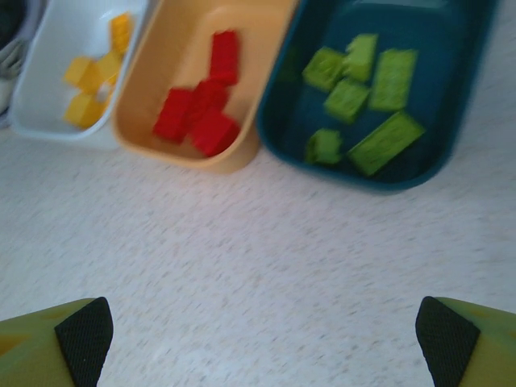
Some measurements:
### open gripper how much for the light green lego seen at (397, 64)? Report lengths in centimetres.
About 3.4 centimetres.

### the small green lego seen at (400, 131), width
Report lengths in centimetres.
About 3.1 centimetres.

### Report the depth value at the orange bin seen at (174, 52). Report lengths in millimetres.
About 390 millimetres.

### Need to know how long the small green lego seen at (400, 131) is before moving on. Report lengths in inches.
About 2.7 inches.

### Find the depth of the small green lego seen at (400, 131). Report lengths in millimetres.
About 296 millimetres.

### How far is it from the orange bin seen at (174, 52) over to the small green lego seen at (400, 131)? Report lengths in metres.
About 0.282 metres.

